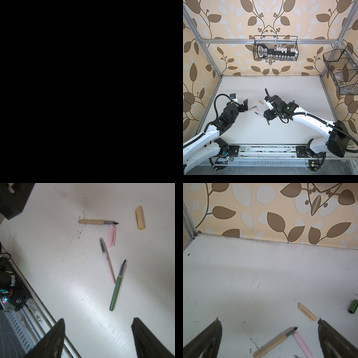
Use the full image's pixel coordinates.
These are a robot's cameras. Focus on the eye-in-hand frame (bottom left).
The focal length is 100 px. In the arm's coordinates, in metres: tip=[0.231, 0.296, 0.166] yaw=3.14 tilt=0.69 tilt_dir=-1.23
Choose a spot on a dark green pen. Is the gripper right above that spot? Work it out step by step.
Dark green pen: at (116, 289)
Spot straight below the gripper: (114, 301)
Error right in the picture ≈ 0.005 m
Error up in the picture ≈ 0.027 m
Picture right, in the arm's axes = (cos(yaw), sin(yaw)) = (cos(3.14), sin(3.14)) = (-1.000, 0.002)
Picture up, in the arm's axes = (-sin(yaw), cos(yaw)) = (-0.002, -1.000)
Move = error right × picture right + error up × picture up = 0.005 × (-1.000, 0.002) + 0.027 × (-0.002, -1.000) = (-0.005, -0.027) m
Goal = tip + move = (0.231, 0.296) + (-0.005, -0.027) = (0.226, 0.269) m
Distance to move = √((-0.005)² + (-0.027)²) = 0.027 m
Lined up (within 0.02 m)? 0.027 ≥ 0.02, so no
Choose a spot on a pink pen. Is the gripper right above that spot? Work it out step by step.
Pink pen: at (107, 263)
Spot straight below the gripper: (114, 301)
Error right in the picture ≈ -0.016 m
Error up in the picture ≈ 0.088 m
Picture right, in the arm's axes = (cos(yaw), sin(yaw)) = (cos(3.14), sin(3.14)) = (-1.000, 0.002)
Picture up, in the arm's axes = (-sin(yaw), cos(yaw)) = (-0.002, -1.000)
Move = error right × picture right + error up × picture up = -0.016 × (-1.000, 0.002) + 0.088 × (-0.002, -1.000) = (0.016, -0.088) m
Goal = tip + move = (0.231, 0.296) + (0.016, -0.088) = (0.247, 0.208) m
Distance to move = √(0.016² + (-0.088)²) = 0.089 m
Lined up (within 0.02 m)? 0.089 ≥ 0.02, so no
